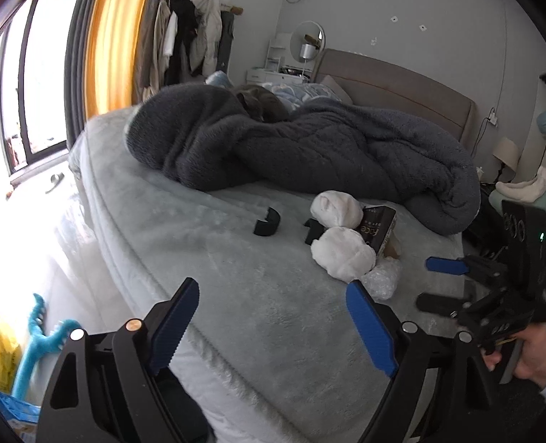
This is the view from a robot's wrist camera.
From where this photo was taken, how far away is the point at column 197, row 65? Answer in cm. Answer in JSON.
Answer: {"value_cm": 157}
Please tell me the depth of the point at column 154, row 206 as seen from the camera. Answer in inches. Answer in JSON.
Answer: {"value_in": 12}
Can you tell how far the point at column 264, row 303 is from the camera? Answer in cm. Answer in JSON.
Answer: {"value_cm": 20}
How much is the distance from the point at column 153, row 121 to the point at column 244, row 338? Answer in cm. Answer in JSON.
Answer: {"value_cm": 35}
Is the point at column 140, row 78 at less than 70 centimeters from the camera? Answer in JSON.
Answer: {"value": false}
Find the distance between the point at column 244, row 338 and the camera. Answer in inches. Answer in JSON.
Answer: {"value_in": 7}
